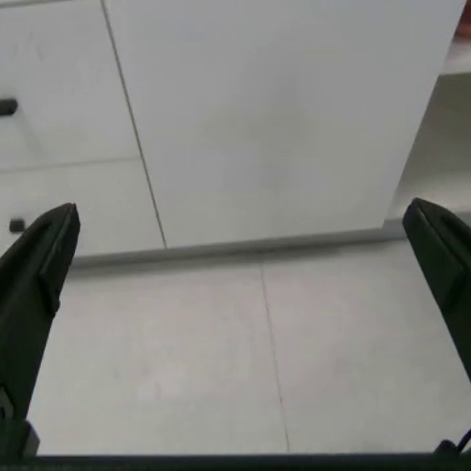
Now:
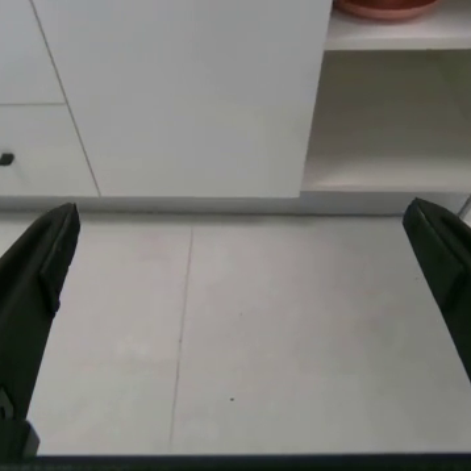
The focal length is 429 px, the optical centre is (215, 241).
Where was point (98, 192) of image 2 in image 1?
[164, 244]
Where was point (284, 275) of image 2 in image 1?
[374, 309]
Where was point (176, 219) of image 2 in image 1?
[241, 256]
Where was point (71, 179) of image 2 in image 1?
[140, 234]
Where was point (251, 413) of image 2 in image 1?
out of view
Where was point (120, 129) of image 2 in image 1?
[206, 179]
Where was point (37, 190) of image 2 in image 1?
[98, 249]
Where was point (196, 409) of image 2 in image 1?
out of view
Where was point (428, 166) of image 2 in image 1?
out of view
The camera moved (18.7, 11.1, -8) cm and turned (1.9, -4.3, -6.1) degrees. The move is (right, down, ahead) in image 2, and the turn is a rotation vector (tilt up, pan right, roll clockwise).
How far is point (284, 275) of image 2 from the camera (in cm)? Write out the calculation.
In image 1: (374, 309)
Lens distortion: small
Without the rotation = (374, 309) rotated by (-1.9, 4.3, 6.1) degrees = (404, 345)
Disparity in x = 404 - 284 = 120 px
Pixels from centre = 404 - 215 = 189 px
Depth = (focal length * move right - pixels from centre * move ahead) / disparity = (429 * 18.7 - 189 * (-8)) / 120 = (8022.3 - (-1512)) / 120 = 9534.3 / 120 = 79.5 cm
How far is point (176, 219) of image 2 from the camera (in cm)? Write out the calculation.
In image 1: (241, 256)
Lens distortion: small
Without the rotation = (241, 256) rotated by (-1.9, 4.3, 6.1) degrees = (271, 275)
Disparity in x = 271 - 176 = 95 px
Pixels from centre = 271 - 215 = 56 px
Depth = (focal length * move right - pixels from centre * move ahead) / disparity = (429 * 18.7 - 56 * (-8)) / 95 = (8022.3 - (-448)) / 95 = 8470.3 / 95 = 89.2 cm
